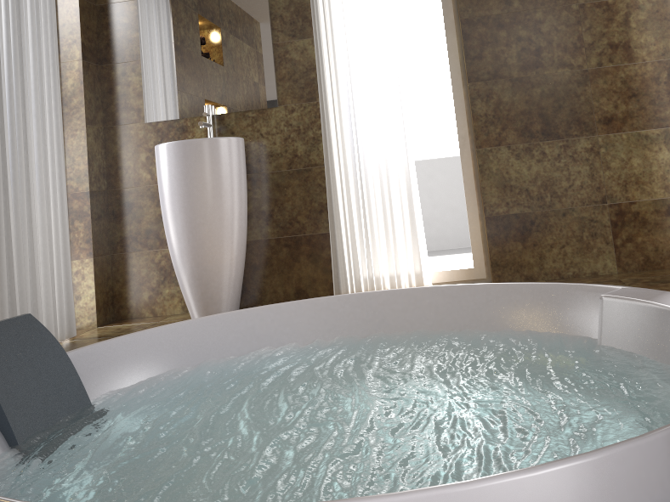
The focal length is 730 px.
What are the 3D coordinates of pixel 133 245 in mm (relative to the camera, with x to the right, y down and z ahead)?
(-1113, -44, 4223)

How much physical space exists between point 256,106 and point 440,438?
2.84 meters

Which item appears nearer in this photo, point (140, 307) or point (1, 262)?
point (1, 262)

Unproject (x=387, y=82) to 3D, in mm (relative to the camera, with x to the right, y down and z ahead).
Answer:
(279, -894, 3867)

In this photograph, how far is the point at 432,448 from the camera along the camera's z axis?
1.46m

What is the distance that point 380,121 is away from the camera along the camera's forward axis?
12.8 ft

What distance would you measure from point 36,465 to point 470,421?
88cm

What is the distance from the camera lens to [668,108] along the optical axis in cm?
368

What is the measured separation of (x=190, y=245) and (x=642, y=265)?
89.8 inches

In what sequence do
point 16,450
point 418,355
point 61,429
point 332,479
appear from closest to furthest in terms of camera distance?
point 332,479
point 16,450
point 61,429
point 418,355

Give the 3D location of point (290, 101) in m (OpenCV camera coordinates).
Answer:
(-0.25, -0.82, 4.00)

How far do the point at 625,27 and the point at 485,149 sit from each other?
983 millimetres

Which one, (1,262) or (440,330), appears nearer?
(440,330)

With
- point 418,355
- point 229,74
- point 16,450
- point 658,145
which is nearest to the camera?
point 16,450

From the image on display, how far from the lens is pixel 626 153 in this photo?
12.3ft

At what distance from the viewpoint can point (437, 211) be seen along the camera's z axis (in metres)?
6.48

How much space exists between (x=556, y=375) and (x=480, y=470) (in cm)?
58

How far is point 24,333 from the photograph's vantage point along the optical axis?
6.65 feet

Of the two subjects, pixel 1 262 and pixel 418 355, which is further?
pixel 1 262

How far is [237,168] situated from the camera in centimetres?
378

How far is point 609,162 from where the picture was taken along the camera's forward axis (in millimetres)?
3756

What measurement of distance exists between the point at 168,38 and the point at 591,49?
234 centimetres

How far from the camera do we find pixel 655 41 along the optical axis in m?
3.65
